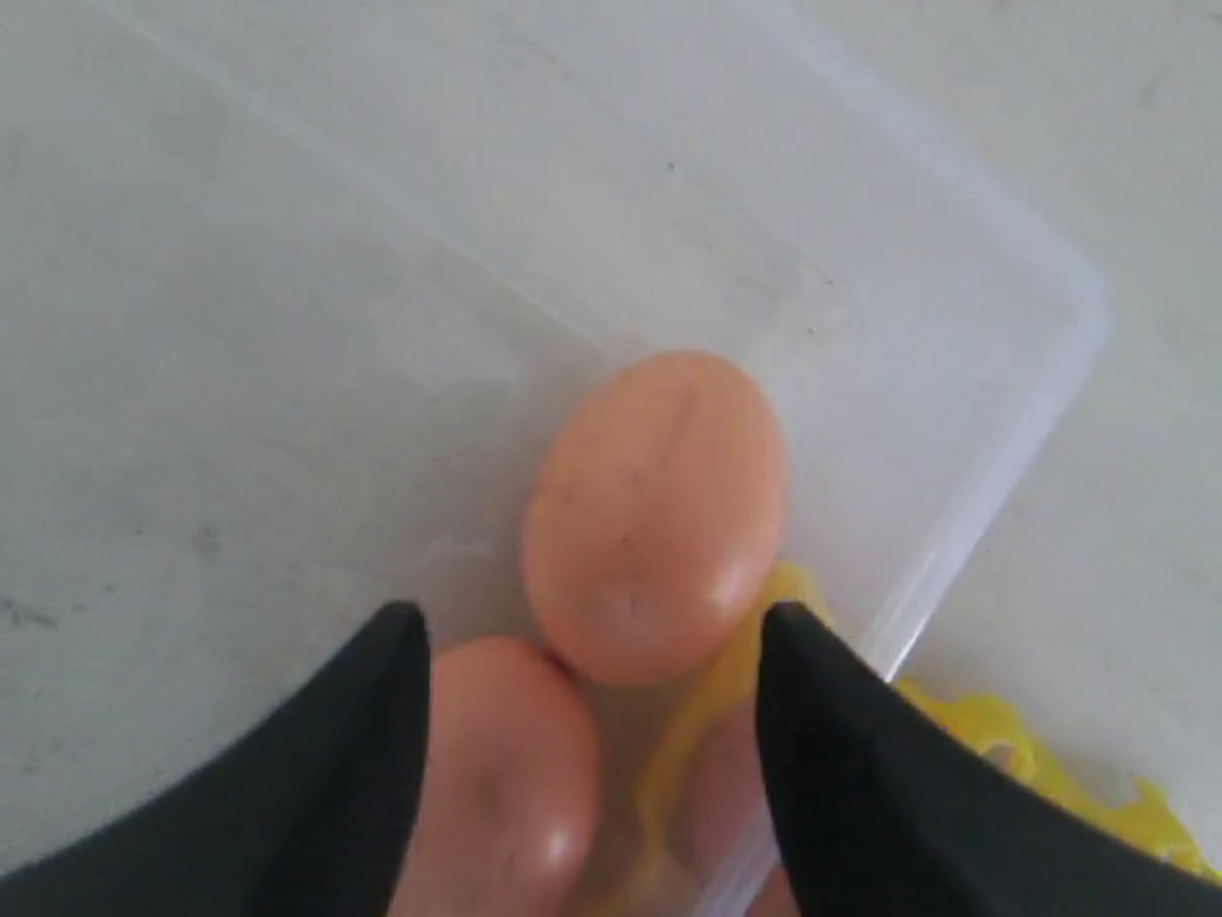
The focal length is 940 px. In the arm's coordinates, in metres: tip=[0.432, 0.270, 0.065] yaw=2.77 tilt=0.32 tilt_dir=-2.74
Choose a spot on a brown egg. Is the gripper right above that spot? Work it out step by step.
Brown egg: at (655, 516)
Spot straight below the gripper: (559, 596)
Error right in the image ≈ 0.014 m
Error up in the image ≈ 0.015 m
Image right, in the arm's axes = (cos(yaw), sin(yaw)) = (cos(2.77), sin(2.77)) = (-0.932, 0.363)
Image up, in the arm's axes = (-sin(yaw), cos(yaw)) = (-0.363, -0.932)
Move = error right × image right + error up × image up = 0.014 × (-0.932, 0.363) + 0.015 × (-0.363, -0.932) = (-0.018, -0.009) m
Goal = tip + move = (0.432, 0.270) + (-0.018, -0.009) = (0.414, 0.261) m
Length of the move = √((-0.018)² + (-0.009)²) = 0.02012 m
Lined up (within 0.02 m)? 0.02012 ≥ 0.02, so no
